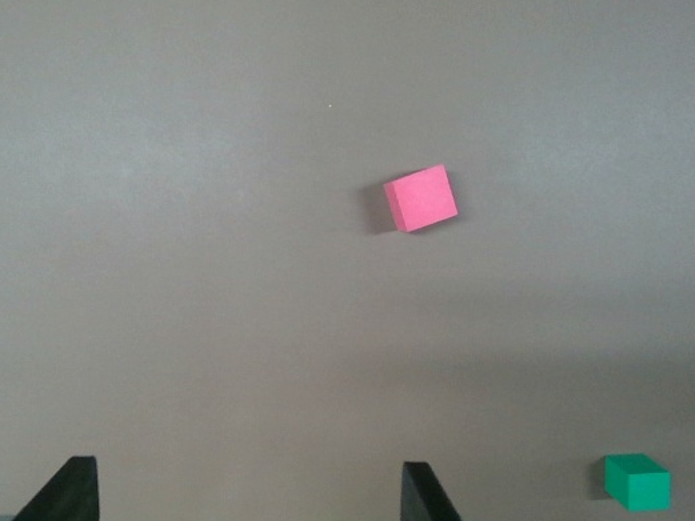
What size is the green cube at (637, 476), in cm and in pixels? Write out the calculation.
Real size ≈ 7.0 cm
Edge pixels: (637, 455), (637, 511)
Size in the image = 511 - 455 = 56 px
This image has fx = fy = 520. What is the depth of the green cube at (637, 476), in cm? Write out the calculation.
Distance from the camera = focal length × real size / size in the image = 520 × 7.0 / 56 = 65.0 cm
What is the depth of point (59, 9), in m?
0.61
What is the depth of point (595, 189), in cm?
62.2
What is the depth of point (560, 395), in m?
0.66
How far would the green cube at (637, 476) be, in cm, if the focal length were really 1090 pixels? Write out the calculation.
Distance from the camera = focal length × real size / size in the image = 1090 × 7.0 / 56 = 136.2 cm
